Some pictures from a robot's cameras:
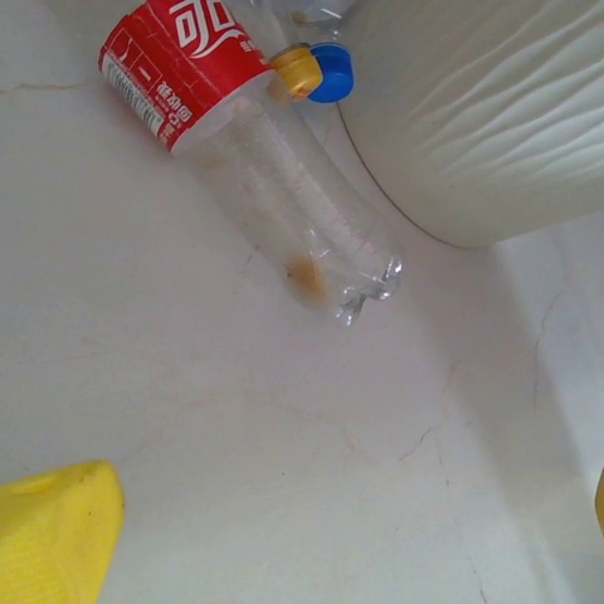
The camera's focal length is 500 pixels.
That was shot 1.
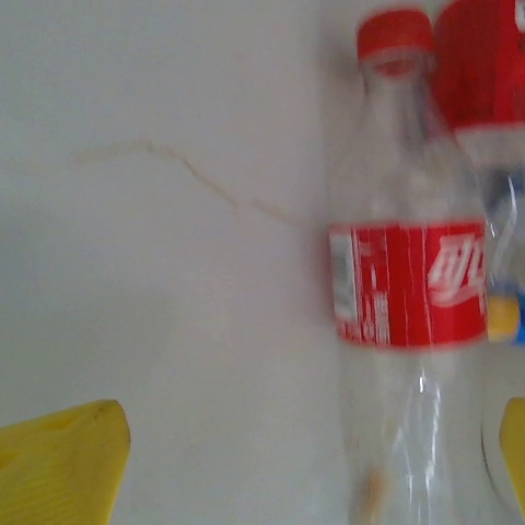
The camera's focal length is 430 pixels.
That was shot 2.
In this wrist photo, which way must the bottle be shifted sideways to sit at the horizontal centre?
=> left
